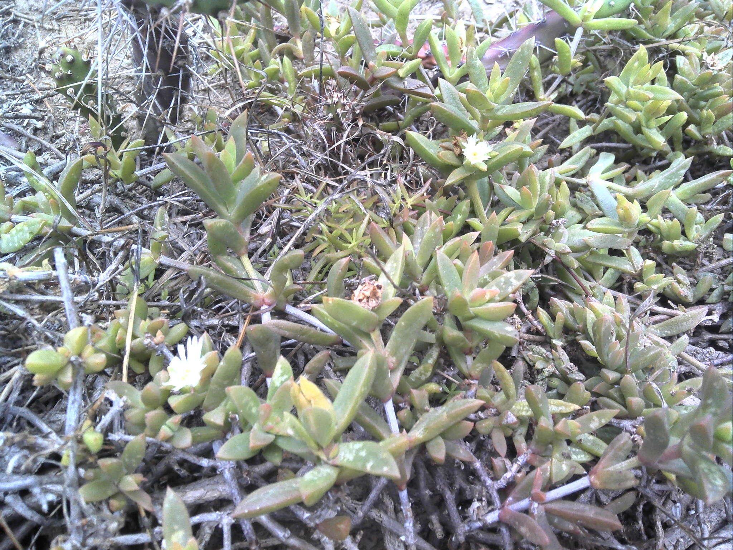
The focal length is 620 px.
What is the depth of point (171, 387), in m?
0.30
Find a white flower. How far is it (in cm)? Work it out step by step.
Location: (186, 365)
Opposite edges: (176, 391), (197, 337)
Size in pixels = sqrt((197 - 176)**2 + (391 - 337)**2) = 58 px
Physical size ~ 2.9 cm
Distance from the camera = focal length * physical size / size in pixels = 620 * 2.9 / 58 = 31.0 cm
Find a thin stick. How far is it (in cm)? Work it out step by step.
Location: (73, 396)
Opposite edges: (60, 246), (78, 541)
Size in pixels = sqrt((78 - 60)**2 + (541 - 246)**2) = 296 px
Physical size ~ 14.2 cm
Distance from the camera = focal length * physical size / size in pixels = 620 * 14.2 / 296 = 29.7 cm
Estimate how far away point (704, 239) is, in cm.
41.4
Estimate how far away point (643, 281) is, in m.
0.41
